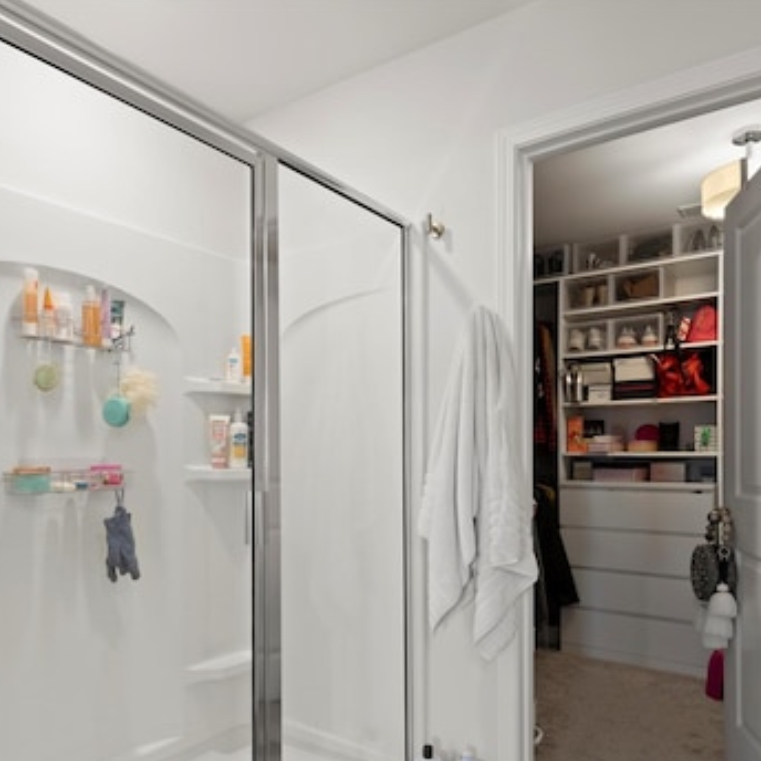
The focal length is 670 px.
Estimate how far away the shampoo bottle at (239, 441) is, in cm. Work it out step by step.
Edges: (242, 414), (240, 468)
Actual size ≈ 17.1 cm
Size in pixels = √((242 - 240)² + (468 - 414)²) = 54 px
Depth = focal length · actual size / size in pixels = 670 · 17.1 / 54 = 212.2 cm
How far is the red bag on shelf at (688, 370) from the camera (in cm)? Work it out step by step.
Edges: (654, 373), (714, 373)
Actual size ≈ 33.9 cm
Size in pixels = 714 - 654 = 60 px
Depth = focal length · actual size / size in pixels = 670 · 33.9 / 60 = 378.6 cm
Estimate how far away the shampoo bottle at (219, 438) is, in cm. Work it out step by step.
Edges: (218, 414), (218, 468)
Actual size ≈ 18.1 cm
Size in pixels = 468 - 414 = 54 px
Depth = focal length · actual size / size in pixels = 670 · 18.1 / 54 = 224.6 cm
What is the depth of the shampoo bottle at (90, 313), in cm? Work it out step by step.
Edges: (92, 286), (92, 347)
Actual size ≈ 19.5 cm
Size in pixels = 347 - 286 = 61 px
Depth = focal length · actual size / size in pixels = 670 · 19.5 / 61 = 214.2 cm
